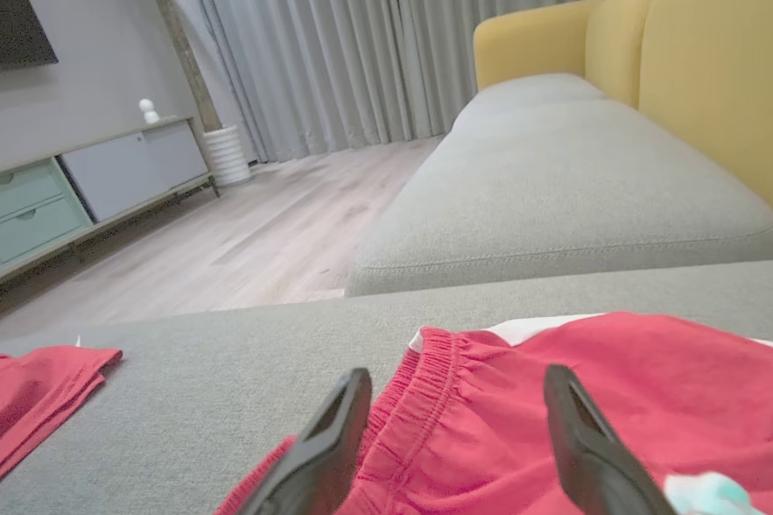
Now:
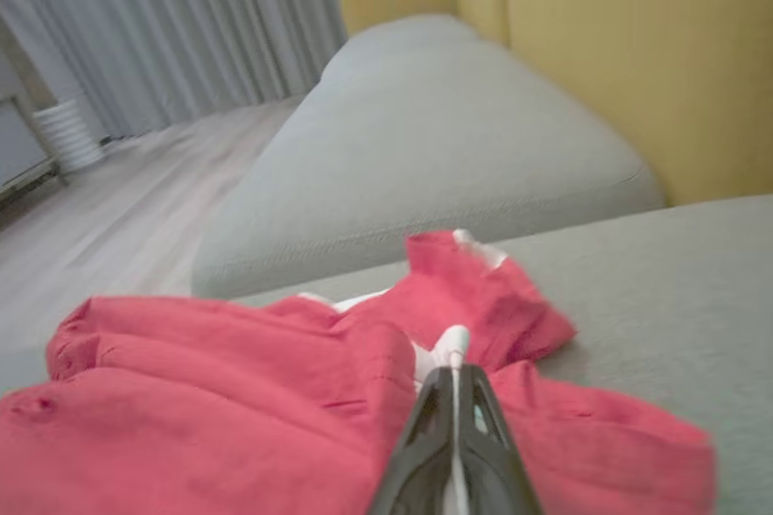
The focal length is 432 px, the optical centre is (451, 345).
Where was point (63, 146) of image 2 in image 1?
[220, 163]
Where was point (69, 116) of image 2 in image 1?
[230, 138]
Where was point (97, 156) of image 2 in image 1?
[245, 175]
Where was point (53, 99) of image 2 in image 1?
[219, 123]
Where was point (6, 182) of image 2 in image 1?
[173, 187]
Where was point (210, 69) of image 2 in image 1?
[350, 110]
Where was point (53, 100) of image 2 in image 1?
[219, 124]
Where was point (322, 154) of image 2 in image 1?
[469, 186]
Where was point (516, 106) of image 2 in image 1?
[650, 159]
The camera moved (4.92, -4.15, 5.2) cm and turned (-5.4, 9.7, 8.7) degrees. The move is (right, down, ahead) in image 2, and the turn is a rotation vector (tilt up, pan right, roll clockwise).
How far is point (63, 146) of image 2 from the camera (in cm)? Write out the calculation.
Match in image 1: (220, 163)
Lens distortion: too large to triangulate
Depth ≈ 241.5 cm
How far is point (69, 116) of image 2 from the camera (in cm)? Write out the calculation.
Match in image 1: (230, 138)
Lens distortion: too large to triangulate
Depth ≈ 240.2 cm
